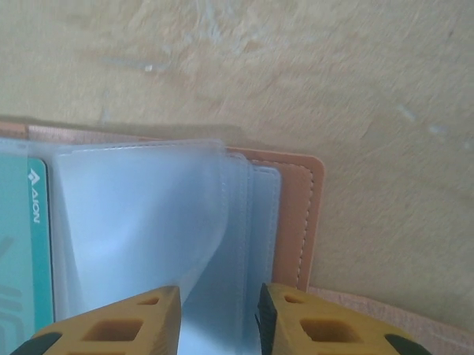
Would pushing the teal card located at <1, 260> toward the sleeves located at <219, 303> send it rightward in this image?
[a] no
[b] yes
b
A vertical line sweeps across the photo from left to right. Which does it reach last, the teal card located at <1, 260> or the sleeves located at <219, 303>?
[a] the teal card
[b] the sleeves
b
